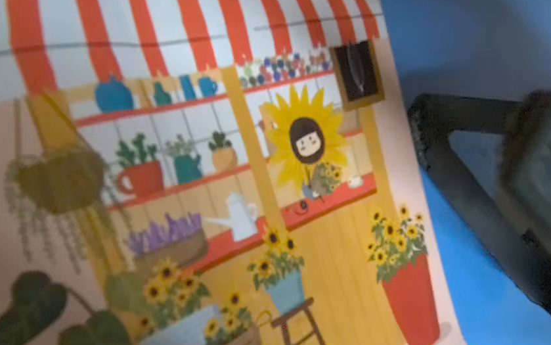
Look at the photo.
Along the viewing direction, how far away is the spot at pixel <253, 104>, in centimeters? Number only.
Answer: 10.3
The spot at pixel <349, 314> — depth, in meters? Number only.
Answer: 0.110
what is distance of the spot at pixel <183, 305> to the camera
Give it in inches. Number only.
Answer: 3.3
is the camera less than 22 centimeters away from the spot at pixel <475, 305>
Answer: Yes.
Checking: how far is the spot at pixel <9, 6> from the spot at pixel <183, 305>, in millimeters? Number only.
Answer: 57
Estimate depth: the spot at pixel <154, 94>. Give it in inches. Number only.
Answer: 3.6
